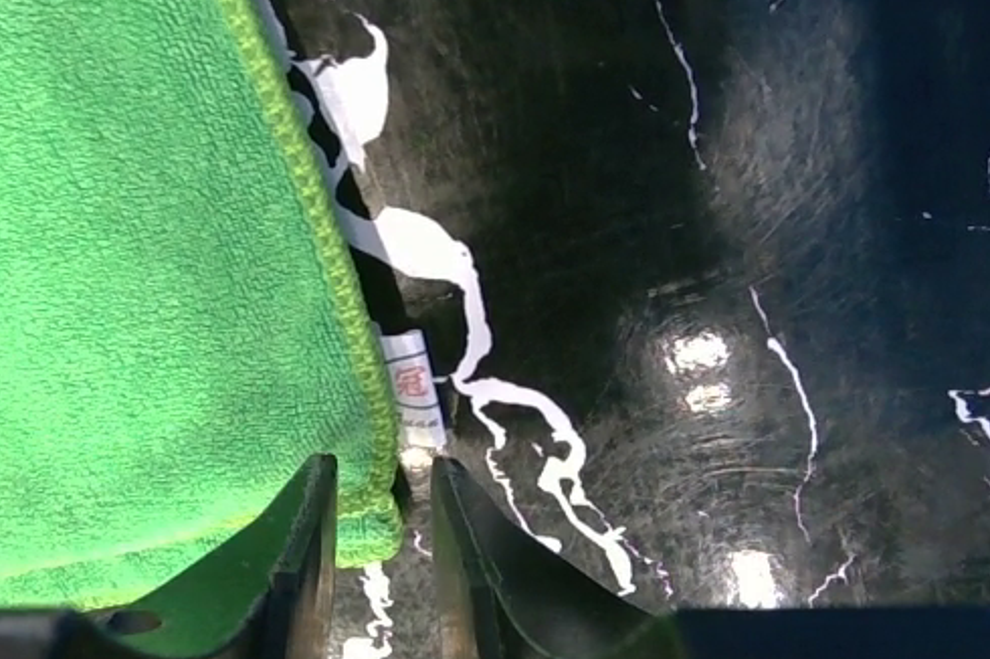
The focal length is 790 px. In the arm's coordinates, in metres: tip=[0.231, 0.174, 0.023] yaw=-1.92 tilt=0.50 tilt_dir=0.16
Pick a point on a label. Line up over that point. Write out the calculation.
Label: pixel (419, 377)
Spot straight below the gripper: (395, 451)
Offset right in the image ≈ 0.003 m
Offset up in the image ≈ 0.015 m
Image right, in the arm's axes = (cos(yaw), sin(yaw)) = (cos(-1.92), sin(-1.92)) = (-0.342, -0.940)
Image up, in the arm's axes = (-sin(yaw), cos(yaw)) = (0.940, -0.342)
Move = offset right · image right + offset up · image up = 0.003 · (-0.342, -0.940) + 0.015 · (0.940, -0.342) = (0.013, -0.008) m
New position = tip + move = (0.231, 0.174) + (0.013, -0.008) = (0.244, 0.166) m
Distance to move = √(0.013² + (-0.008)²) = 0.015 m
Lined up before the move (within 0.02 m)? 0.015 < 0.02, so yes
